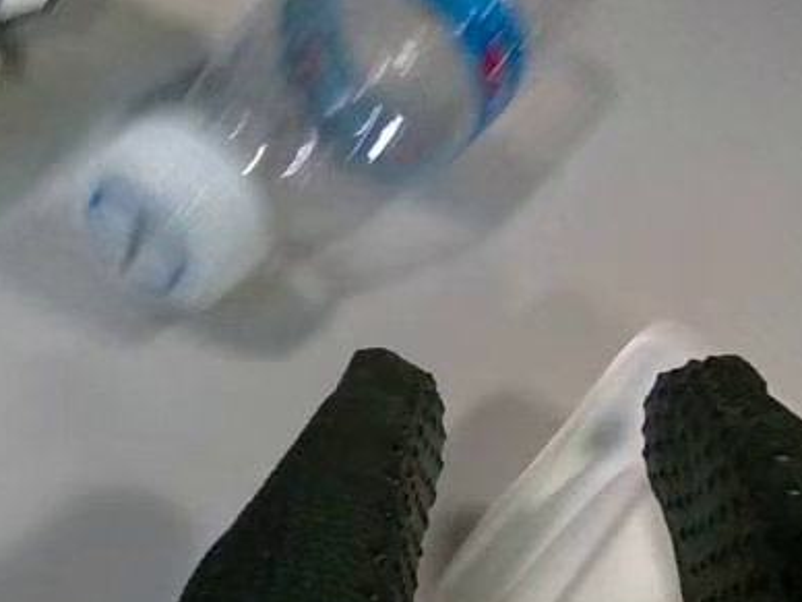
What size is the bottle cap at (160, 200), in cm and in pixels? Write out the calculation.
Real size ≈ 3.3 cm
Edge pixels: (114, 135), (225, 292)
Apparent size = √((225 − 114)² + (292 − 135)²) = 192 px
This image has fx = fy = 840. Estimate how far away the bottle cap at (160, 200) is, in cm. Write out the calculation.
Distance = focal length × real size ÷ apparent size = 840 × 3.3 ÷ 192 = 14.4 cm
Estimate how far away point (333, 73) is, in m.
0.168
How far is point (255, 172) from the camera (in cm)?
16.8
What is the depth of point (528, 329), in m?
0.195
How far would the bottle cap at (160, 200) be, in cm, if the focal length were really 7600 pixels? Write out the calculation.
Distance = focal length × real size ÷ apparent size = 7600 × 3.3 ÷ 192 = 130.6 cm
